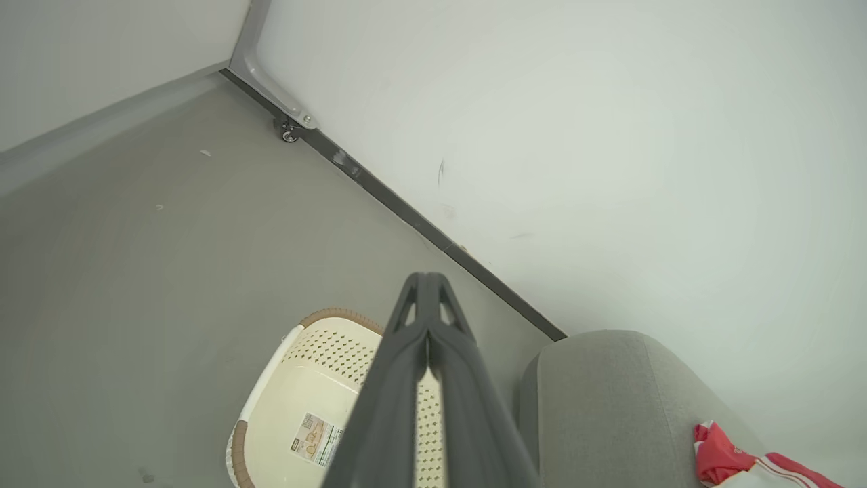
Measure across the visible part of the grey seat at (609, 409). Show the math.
Actual size ≈ 40.7 cm
Edges: (520, 409), (729, 409)
Apparent size = 729 − 520 = 209 px
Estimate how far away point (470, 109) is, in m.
0.717
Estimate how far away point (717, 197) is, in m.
0.705
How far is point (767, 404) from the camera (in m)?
1.067
